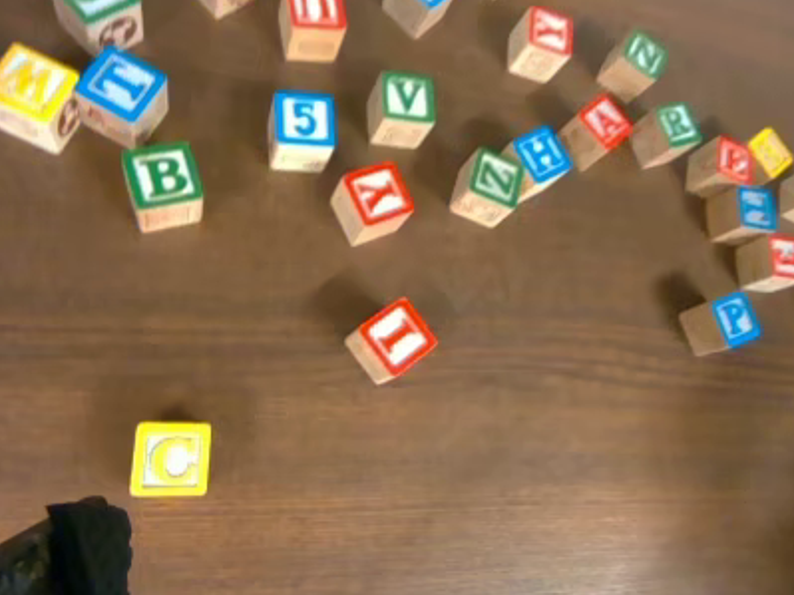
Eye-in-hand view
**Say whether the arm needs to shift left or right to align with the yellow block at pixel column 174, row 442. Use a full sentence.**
Compared with the jaws, the yellow block at pixel column 174, row 442 is off to the left.

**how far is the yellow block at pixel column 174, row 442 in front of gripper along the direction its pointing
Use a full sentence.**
The yellow block at pixel column 174, row 442 lies ahead of the gripper tips, along the gripper axis, by 5.8 inches.

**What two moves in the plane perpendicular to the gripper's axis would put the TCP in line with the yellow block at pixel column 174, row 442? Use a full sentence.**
To line the gripper up with the yellow block at pixel column 174, row 442 in its own frame, it should move 4.5 inches left and 4.0 inches down.

